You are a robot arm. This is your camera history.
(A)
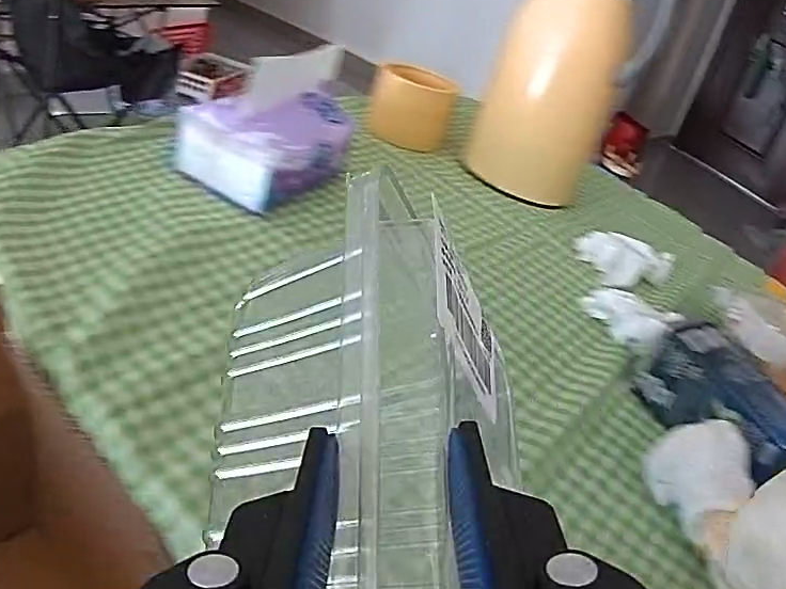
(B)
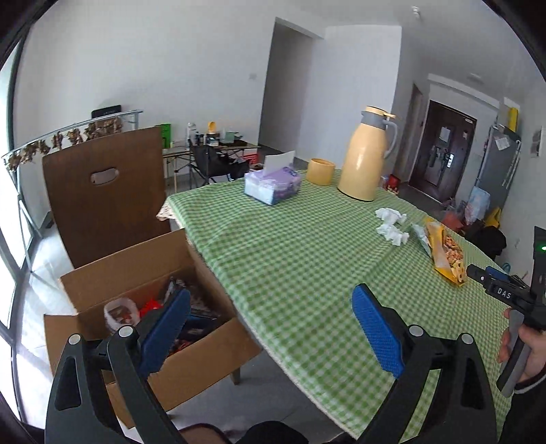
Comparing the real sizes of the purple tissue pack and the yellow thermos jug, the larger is the yellow thermos jug.
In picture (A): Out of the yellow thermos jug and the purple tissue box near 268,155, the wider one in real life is the yellow thermos jug.
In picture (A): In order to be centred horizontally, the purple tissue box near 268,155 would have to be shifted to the right.
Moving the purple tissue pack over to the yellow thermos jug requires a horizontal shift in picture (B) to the right.
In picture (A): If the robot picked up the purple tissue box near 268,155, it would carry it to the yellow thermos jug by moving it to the right in the frame.
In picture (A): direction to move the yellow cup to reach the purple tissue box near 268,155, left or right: left
